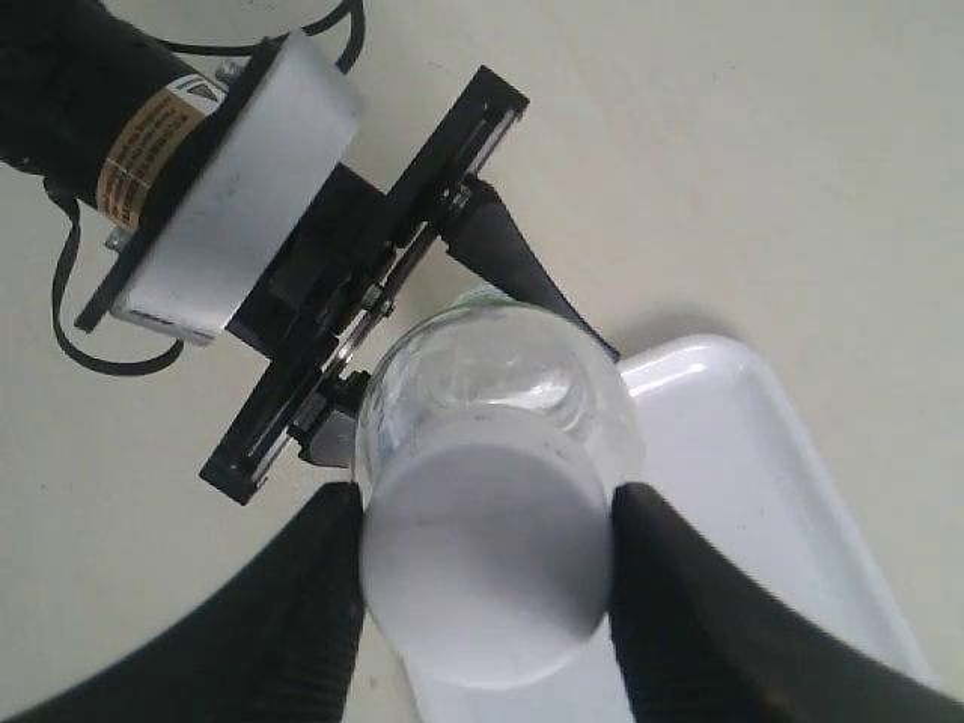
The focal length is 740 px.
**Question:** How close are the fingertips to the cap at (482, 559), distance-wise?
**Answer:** around 2.2 centimetres

